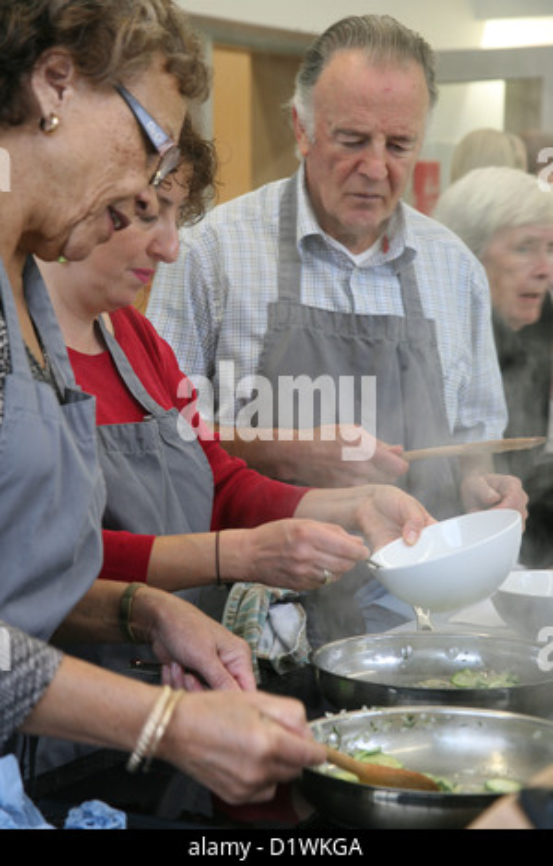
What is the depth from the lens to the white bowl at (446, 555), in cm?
140.0
